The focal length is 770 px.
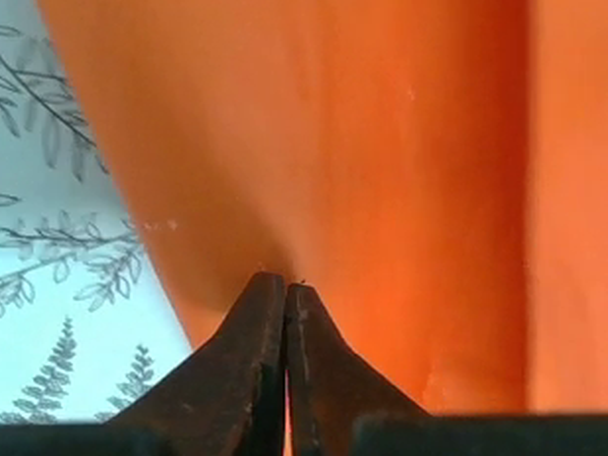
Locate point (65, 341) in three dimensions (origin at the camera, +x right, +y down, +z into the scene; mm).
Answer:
(-52, 24, 166)

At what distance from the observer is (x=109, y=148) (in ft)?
0.502

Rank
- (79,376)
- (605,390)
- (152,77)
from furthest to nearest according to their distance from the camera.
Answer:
1. (605,390)
2. (79,376)
3. (152,77)

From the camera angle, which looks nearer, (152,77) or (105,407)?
(152,77)

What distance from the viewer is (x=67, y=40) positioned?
0.143m

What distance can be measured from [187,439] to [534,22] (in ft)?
0.427

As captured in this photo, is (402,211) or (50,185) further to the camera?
(402,211)

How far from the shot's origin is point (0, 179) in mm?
149

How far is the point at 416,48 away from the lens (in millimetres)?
164

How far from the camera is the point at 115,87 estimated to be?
0.483 feet

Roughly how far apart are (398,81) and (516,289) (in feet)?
0.211

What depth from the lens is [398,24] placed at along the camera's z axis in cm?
16.0

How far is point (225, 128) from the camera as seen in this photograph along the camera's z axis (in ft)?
0.502

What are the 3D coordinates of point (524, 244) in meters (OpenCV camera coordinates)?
(0.054, 0.004, 0.190)

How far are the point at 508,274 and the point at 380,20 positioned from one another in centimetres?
7.3

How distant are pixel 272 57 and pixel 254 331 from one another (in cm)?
6.1

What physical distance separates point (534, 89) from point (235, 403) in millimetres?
119

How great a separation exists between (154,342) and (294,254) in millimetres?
38

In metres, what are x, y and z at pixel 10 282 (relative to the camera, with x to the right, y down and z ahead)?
(-0.060, 0.011, 0.157)

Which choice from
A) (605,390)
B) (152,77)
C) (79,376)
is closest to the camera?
(152,77)

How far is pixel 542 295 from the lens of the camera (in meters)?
0.199

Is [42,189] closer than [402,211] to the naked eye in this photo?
Yes

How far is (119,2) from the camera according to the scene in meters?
0.140
